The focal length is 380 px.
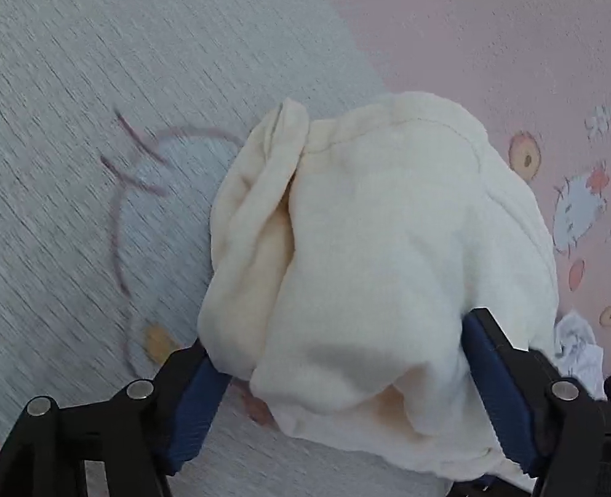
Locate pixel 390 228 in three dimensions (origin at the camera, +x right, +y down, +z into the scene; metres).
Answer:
(0.021, -0.005, 0.092)

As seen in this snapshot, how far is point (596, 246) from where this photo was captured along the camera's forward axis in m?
0.516

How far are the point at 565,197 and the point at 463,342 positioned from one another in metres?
0.466

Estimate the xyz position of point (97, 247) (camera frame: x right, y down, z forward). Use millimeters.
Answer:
(-73, 2, 118)

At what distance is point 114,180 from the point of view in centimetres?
12.5

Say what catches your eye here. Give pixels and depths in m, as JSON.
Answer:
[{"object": "printed blanket", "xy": [49, 88], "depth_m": 0.107}, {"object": "cream garment", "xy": [387, 258], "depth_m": 0.090}]

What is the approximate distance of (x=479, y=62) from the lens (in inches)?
12.23

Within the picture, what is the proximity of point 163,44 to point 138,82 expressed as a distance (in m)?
0.024

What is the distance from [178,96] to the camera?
146mm

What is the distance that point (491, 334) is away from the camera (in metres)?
0.089

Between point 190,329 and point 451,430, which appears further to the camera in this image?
point 190,329

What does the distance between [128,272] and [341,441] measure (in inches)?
3.59

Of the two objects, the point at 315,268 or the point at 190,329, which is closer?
the point at 315,268

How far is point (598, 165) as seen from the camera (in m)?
0.409

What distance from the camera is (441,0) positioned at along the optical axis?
0.279 meters

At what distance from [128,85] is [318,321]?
0.117 m

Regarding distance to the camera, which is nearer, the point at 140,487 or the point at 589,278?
the point at 140,487

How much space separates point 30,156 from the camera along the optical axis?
0.103 metres
